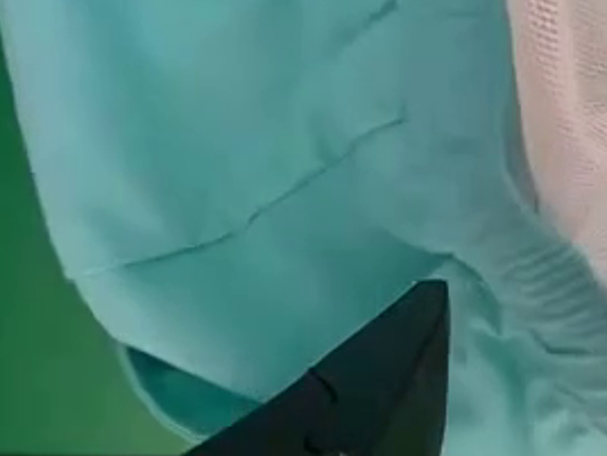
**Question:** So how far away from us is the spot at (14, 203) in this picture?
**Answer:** approx. 22.0 cm

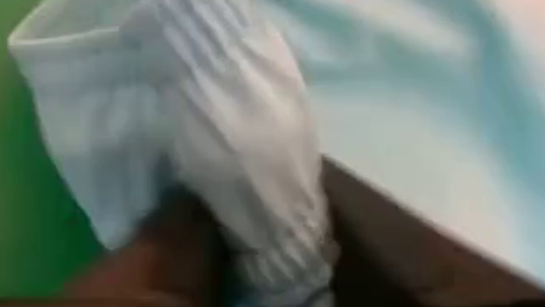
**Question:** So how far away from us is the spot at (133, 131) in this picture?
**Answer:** approx. 11.2 cm

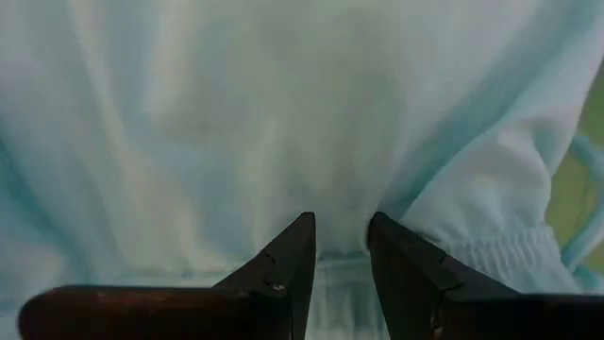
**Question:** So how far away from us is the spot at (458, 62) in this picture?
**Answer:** approx. 10.8 cm

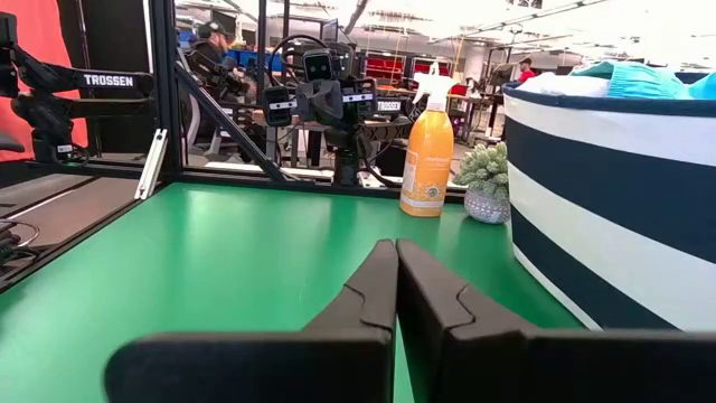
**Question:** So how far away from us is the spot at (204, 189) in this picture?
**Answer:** approx. 72.4 cm

